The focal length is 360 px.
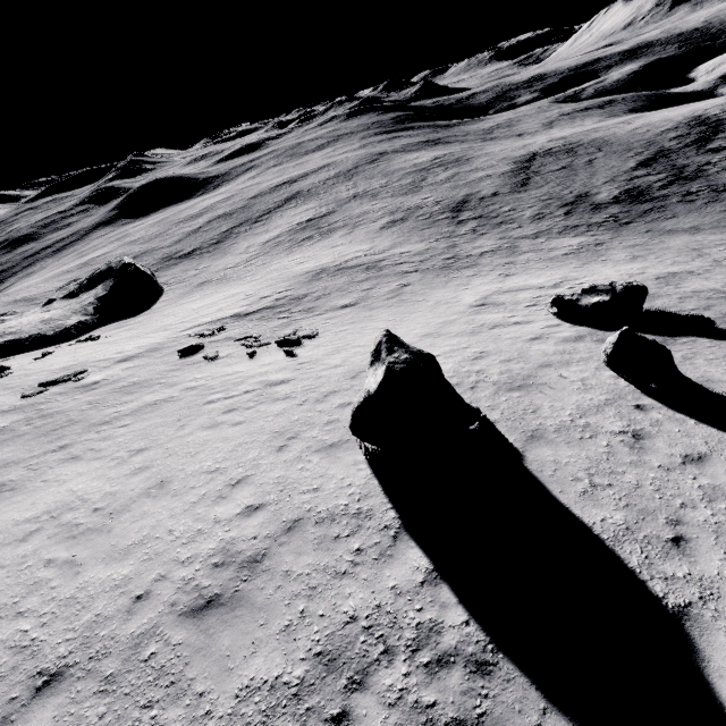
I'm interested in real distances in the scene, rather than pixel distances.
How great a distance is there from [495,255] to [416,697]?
2751 cm

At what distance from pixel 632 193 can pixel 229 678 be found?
43790 millimetres

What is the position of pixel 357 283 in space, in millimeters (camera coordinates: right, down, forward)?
(-370, -5790, 26281)

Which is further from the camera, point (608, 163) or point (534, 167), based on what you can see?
point (534, 167)

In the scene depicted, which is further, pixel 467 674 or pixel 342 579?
pixel 342 579

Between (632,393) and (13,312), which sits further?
(13,312)

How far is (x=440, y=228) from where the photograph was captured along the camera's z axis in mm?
36375

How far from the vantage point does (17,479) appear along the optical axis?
10461 millimetres

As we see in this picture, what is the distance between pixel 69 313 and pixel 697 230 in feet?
183

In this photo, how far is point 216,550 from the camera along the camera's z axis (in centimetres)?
708

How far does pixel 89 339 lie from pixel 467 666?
113ft

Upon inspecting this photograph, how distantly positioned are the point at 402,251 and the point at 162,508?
28.1 meters

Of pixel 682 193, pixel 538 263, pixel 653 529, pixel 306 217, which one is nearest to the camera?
pixel 653 529

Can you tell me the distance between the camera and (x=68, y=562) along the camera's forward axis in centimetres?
745

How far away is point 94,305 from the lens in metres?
39.0

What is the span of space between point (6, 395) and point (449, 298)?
75.4ft

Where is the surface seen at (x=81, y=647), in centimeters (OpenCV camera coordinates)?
(-458, 461, 589)

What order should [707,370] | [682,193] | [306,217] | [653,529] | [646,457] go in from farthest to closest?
[306,217] → [682,193] → [707,370] → [646,457] → [653,529]

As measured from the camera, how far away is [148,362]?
742 inches

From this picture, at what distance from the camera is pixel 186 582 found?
6.60 metres

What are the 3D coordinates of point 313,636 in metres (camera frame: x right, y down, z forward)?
(-0.75, 4.17, 5.52)

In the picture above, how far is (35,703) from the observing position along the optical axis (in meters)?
5.30

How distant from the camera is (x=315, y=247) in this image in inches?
1630
